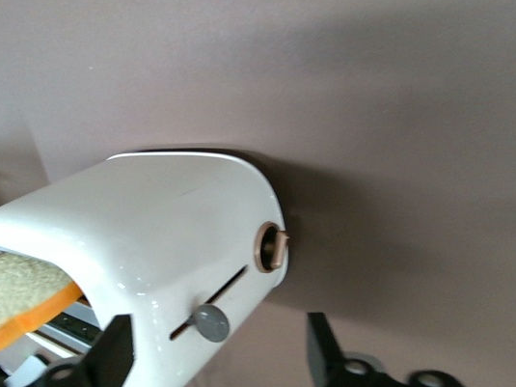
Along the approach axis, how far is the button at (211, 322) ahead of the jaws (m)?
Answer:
The remaining forward travel before the fingers are even with the button at (211, 322) is 0.057 meters.
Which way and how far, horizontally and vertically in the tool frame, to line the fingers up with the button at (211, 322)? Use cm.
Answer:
The sideways and vertical offset from the gripper's axis to the button at (211, 322) is 1.1 centimeters left and 3.2 centimeters down.
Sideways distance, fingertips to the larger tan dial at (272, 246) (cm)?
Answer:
Lining my fingers up with the larger tan dial at (272, 246) takes a sideways move of 2.9 centimeters right.
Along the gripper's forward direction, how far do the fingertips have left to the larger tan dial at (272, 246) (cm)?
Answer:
The approach depth from the fingertips to the larger tan dial at (272, 246) is about 13.4 centimeters.
